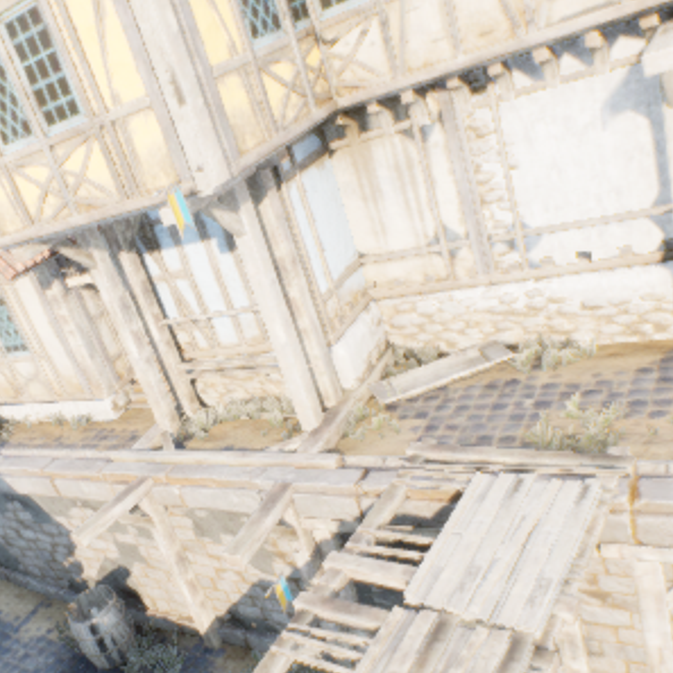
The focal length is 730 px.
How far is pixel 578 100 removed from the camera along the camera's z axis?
9.75 m

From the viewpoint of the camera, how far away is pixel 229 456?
400 inches

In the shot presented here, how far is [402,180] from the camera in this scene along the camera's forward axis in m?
11.0

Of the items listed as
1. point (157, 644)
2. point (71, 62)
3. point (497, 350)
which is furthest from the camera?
point (157, 644)

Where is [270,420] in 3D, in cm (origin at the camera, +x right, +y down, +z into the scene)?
(-107, 132, 1112)

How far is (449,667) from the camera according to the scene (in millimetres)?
6042

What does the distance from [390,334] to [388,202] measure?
6.78 ft

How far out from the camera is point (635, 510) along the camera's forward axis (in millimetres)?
7636

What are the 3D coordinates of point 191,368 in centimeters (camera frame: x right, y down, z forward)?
(-242, 55, 1164)

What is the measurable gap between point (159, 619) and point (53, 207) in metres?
7.57

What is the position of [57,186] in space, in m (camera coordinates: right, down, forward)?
(-3.44, -1.83, 8.59)

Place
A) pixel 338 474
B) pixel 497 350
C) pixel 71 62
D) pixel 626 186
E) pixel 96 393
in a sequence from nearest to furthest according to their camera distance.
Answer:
pixel 71 62, pixel 338 474, pixel 626 186, pixel 497 350, pixel 96 393

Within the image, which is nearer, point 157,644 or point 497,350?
point 497,350

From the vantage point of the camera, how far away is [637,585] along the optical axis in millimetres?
7915

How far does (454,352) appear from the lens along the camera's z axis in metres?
11.7

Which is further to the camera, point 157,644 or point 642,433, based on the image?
point 157,644

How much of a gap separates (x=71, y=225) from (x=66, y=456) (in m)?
5.20

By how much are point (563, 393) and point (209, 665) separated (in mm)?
6823

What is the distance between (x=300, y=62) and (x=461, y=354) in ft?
15.3

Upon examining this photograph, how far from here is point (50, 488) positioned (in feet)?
38.3

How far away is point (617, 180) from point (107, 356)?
27.9ft

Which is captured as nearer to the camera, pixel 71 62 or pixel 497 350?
pixel 71 62

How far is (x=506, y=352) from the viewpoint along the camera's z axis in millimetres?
10853
